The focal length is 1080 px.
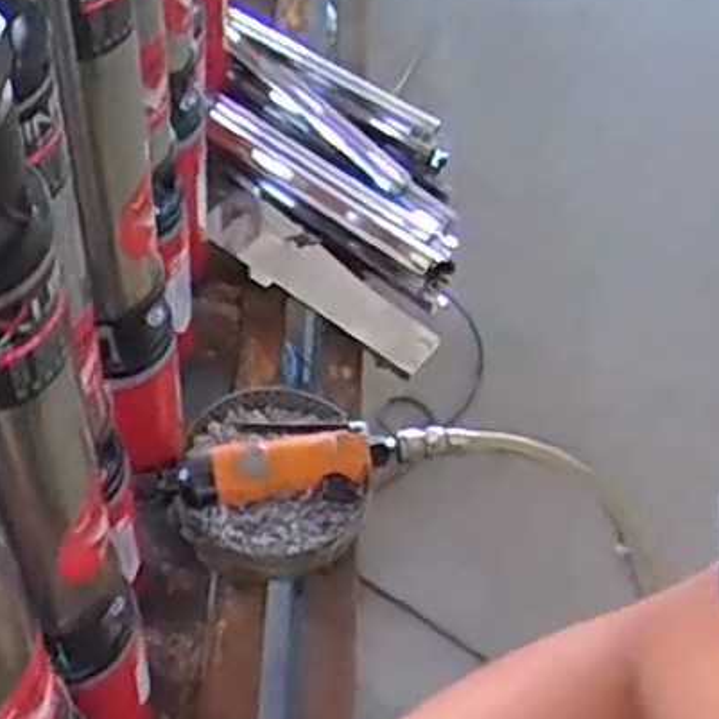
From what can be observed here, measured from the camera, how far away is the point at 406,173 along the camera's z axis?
1.036 meters

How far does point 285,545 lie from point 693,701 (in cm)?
39.6

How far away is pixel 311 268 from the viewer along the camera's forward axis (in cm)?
92.2

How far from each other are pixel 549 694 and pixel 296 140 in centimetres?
71.3

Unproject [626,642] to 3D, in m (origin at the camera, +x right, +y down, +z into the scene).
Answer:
(0.100, 0.107, 0.415)

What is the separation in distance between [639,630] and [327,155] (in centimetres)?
68.9

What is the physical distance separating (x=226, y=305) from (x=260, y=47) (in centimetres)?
31.3

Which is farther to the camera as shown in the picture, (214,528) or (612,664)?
(214,528)

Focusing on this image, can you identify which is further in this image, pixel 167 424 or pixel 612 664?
pixel 167 424

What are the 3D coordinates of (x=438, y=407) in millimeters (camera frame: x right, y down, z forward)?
(155, 96, 2159)

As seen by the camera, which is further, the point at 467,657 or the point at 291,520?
the point at 467,657

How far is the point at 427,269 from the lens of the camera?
0.952m

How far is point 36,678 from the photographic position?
414 mm

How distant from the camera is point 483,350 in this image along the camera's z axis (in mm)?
2125

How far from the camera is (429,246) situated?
98.1cm

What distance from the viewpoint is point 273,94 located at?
108.4 centimetres

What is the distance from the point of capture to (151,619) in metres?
0.755

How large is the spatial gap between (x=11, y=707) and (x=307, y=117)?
0.752 metres

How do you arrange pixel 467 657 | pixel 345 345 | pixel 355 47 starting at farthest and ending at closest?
pixel 467 657, pixel 355 47, pixel 345 345

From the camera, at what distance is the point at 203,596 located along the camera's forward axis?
0.768 metres

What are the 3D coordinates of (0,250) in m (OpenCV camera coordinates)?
(-0.109, -0.033, 0.320)

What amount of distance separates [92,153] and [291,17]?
2.523 feet

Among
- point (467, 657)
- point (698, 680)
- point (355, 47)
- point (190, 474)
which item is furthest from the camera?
point (467, 657)
